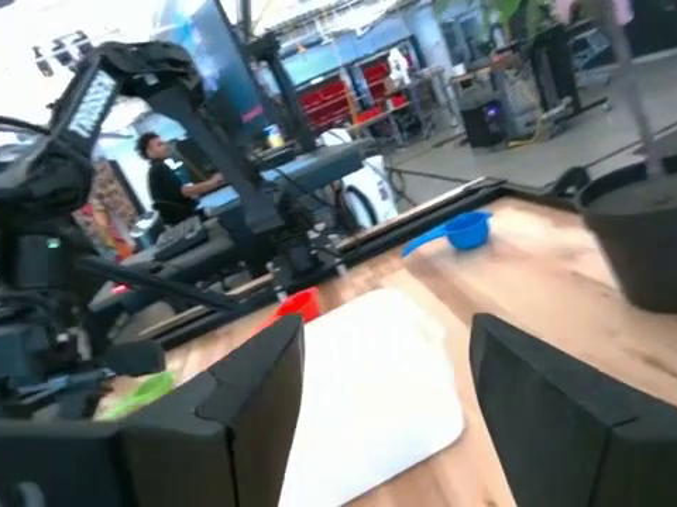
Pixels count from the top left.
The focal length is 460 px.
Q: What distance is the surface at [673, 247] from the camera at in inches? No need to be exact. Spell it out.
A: thirteen inches
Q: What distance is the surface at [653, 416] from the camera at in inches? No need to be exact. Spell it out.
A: two inches
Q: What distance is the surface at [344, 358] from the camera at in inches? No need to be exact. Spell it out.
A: sixteen inches
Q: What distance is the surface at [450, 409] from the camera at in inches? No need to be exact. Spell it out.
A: fourteen inches
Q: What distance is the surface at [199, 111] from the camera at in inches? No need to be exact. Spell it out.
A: twenty-four inches
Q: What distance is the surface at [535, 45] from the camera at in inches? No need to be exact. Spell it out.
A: one hundred seventy inches
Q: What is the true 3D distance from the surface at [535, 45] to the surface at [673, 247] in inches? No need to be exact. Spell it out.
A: one hundred eighty-eight inches
